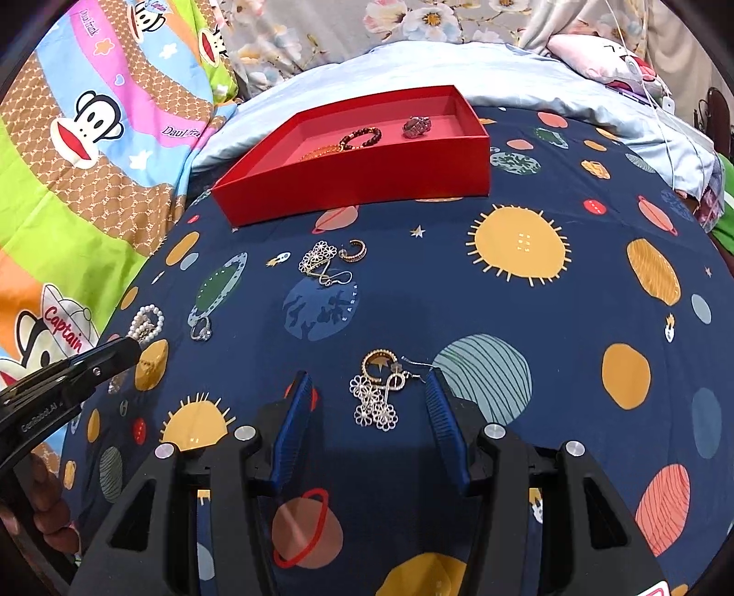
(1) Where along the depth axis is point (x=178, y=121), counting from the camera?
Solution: ~48 cm.
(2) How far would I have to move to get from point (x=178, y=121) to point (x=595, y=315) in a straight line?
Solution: ~84 cm.
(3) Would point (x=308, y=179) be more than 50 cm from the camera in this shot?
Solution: No.
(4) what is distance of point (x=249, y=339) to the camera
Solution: ~17 cm.
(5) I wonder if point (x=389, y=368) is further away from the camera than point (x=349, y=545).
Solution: Yes.
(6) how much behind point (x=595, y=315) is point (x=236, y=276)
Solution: ~9 cm.
